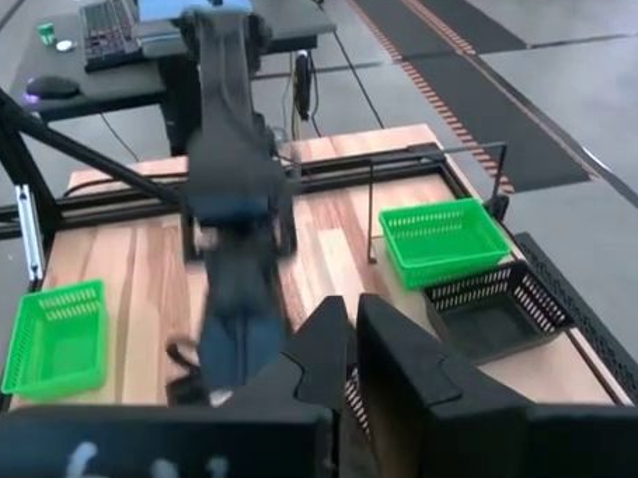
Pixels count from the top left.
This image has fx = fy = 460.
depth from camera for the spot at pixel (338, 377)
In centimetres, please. approximately 6.5 centimetres
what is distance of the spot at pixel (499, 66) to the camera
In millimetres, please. approximately 3251 millimetres
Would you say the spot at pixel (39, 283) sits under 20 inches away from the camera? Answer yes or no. no
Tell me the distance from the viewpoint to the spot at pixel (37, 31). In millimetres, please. approximately 1367 millimetres
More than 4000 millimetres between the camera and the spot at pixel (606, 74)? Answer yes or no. no
